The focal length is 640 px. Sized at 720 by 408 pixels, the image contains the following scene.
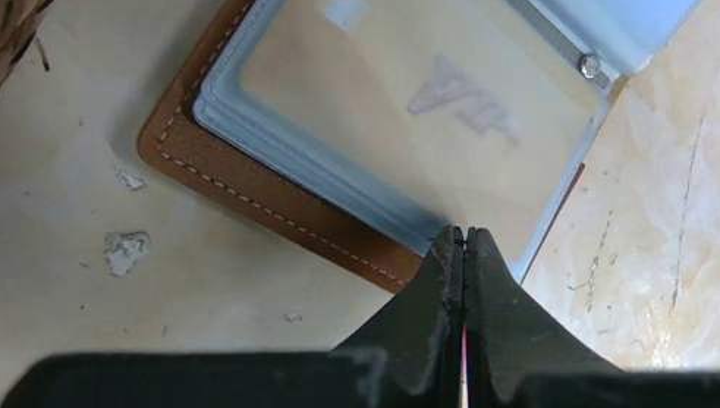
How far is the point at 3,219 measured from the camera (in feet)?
0.421

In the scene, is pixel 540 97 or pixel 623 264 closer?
pixel 540 97

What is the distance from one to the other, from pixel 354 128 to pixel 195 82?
0.107 feet

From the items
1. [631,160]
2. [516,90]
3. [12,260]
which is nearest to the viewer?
[12,260]

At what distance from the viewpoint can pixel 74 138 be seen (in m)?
0.130

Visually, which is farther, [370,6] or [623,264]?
[623,264]

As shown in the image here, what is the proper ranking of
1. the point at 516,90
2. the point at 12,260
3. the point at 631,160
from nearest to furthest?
the point at 12,260 → the point at 516,90 → the point at 631,160

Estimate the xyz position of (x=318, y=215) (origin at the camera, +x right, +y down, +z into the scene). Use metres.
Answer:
(-0.008, 0.002, 0.145)

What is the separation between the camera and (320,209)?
144 millimetres

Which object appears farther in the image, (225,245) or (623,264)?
(623,264)

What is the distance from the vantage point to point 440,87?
0.472 feet

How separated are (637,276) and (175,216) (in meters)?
0.142

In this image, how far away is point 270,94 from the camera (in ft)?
0.426

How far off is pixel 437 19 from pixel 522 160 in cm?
4.3

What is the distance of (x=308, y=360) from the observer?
0.035m

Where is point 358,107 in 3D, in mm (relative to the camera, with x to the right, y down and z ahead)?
(0, -21, 137)

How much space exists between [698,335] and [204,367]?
0.225 m

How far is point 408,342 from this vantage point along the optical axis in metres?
0.083

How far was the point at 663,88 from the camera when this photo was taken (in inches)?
7.36

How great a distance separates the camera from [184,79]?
13.0cm

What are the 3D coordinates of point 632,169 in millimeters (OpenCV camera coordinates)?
(85, -11, 188)

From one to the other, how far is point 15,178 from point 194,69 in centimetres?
3.7

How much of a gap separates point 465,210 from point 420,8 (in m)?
0.049
